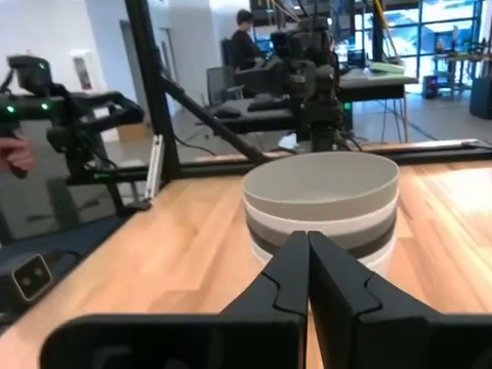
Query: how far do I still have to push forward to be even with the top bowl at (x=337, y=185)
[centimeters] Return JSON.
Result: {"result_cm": 28.3}
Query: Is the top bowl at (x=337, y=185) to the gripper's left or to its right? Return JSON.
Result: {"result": "right"}
